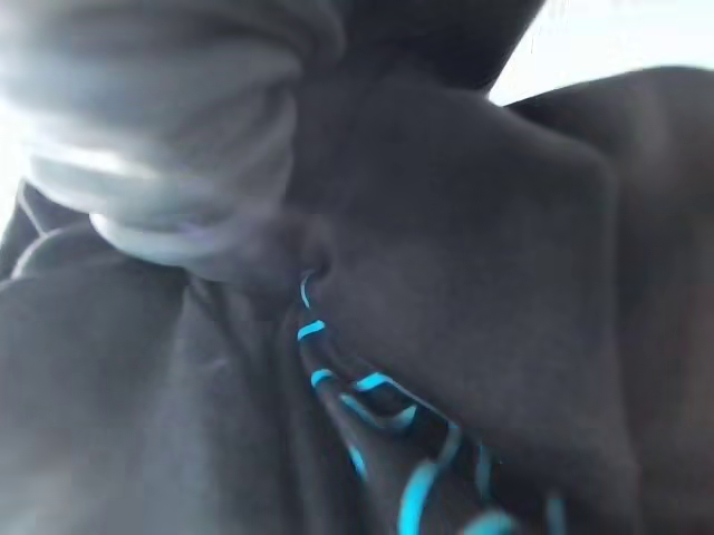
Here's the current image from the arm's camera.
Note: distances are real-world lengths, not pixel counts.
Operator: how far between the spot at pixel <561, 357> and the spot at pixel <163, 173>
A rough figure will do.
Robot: Best guess: 8 cm.
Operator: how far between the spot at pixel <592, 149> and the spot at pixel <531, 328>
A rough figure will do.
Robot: Best guess: 4 cm.
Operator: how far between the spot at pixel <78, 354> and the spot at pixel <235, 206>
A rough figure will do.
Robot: Best guess: 5 cm.
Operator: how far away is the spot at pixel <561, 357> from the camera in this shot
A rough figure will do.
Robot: Maybe 6 cm.
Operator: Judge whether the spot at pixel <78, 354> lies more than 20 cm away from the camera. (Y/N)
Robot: N
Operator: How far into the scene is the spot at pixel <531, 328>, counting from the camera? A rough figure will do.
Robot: About 6 cm.
